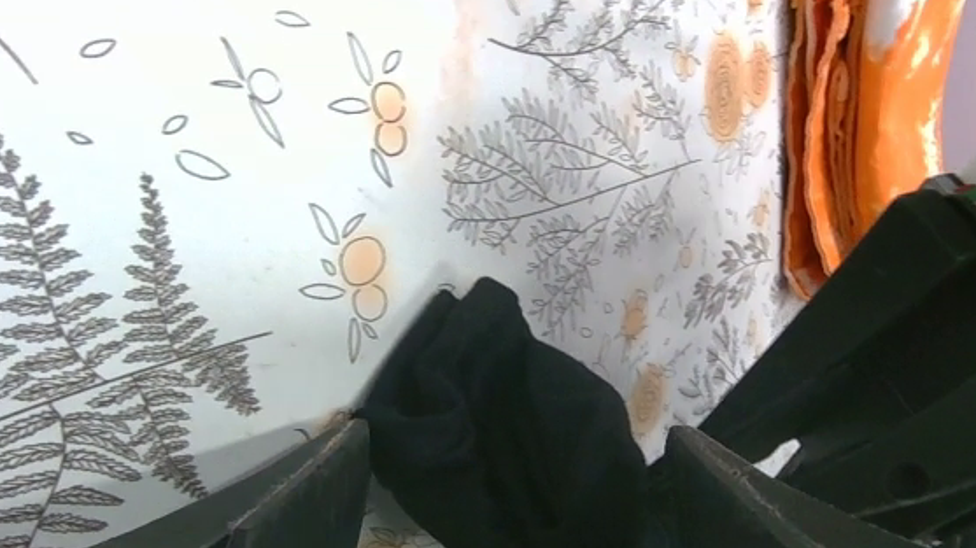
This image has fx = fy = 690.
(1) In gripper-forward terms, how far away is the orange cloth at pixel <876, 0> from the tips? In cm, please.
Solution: 26.1 centimeters.
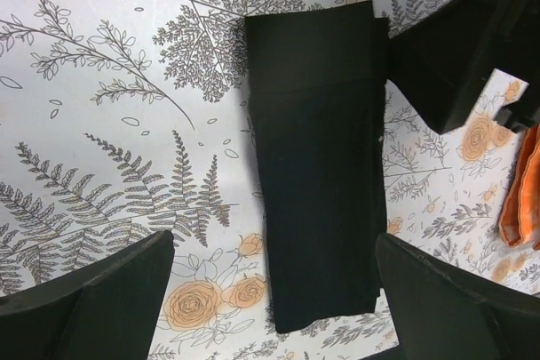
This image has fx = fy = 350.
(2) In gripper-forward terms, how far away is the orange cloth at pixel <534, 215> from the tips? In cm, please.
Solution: 15.0 centimeters.
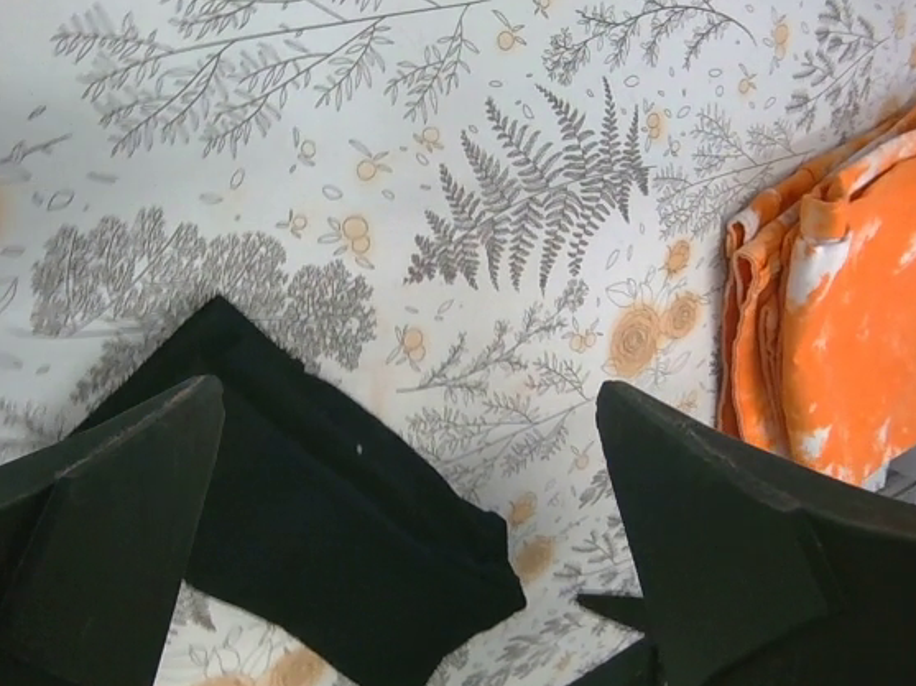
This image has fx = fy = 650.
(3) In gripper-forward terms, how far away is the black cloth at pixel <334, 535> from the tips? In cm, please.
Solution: 2.4 centimeters.
